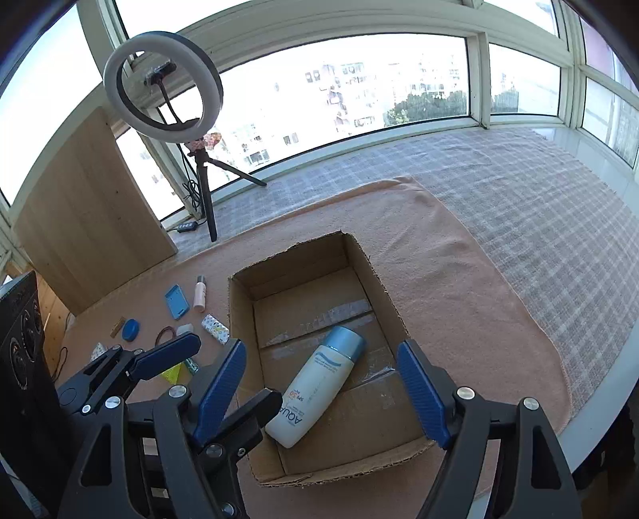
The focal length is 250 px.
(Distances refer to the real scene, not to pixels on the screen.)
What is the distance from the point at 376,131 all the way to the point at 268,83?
12.31 inches

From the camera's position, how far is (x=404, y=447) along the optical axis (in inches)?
7.00

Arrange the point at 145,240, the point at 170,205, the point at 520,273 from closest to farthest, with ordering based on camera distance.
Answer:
the point at 520,273 < the point at 145,240 < the point at 170,205

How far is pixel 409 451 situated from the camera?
0.516 feet

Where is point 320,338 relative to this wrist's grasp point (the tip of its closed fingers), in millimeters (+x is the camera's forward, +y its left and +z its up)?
(157, 2, -36)

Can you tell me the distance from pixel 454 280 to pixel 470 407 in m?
0.260

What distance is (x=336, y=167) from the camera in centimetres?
53.0

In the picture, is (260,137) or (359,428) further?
(260,137)

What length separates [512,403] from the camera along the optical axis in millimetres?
179

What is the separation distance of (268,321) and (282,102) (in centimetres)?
48.9

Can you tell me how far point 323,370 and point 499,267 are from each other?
0.895ft

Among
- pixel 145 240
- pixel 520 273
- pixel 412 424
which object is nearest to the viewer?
pixel 412 424

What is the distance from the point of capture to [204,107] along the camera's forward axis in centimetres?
26.7

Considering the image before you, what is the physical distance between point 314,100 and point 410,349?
0.590m

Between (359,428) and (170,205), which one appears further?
(170,205)

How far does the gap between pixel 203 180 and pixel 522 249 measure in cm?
58.1

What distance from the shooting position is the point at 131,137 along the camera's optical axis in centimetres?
37.7

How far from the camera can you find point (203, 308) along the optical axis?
0.361 metres

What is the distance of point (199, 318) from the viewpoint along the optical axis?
14.16 inches

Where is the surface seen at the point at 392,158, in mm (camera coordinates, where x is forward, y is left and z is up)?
(505, -164, 273)

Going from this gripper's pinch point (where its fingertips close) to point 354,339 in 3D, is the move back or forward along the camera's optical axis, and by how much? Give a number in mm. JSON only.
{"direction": "forward", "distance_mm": 121}

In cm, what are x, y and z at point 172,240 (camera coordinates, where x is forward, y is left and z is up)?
(49.0, 34.1, 8.3)

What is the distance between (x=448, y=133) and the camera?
21.35 inches

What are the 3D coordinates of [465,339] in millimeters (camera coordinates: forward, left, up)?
(240, -164, -71)

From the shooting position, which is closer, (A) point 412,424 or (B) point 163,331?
(A) point 412,424

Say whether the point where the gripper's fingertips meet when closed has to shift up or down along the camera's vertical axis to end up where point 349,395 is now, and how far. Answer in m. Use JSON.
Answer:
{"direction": "down", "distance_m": 0.088}

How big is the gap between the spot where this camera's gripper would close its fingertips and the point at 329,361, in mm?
119
